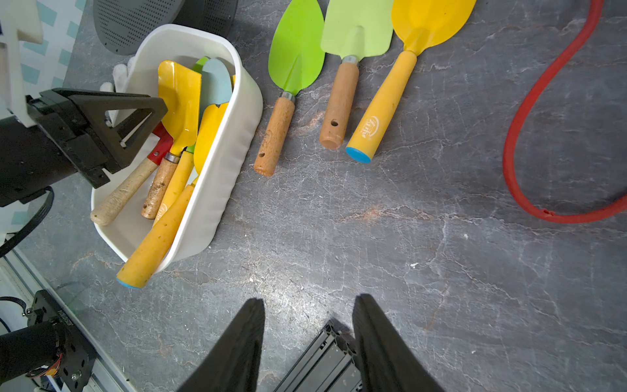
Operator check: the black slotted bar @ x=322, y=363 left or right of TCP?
right
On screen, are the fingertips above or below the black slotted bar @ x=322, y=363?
above
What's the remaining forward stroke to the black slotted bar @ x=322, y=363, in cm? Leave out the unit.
5.2
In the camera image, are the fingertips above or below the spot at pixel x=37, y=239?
below
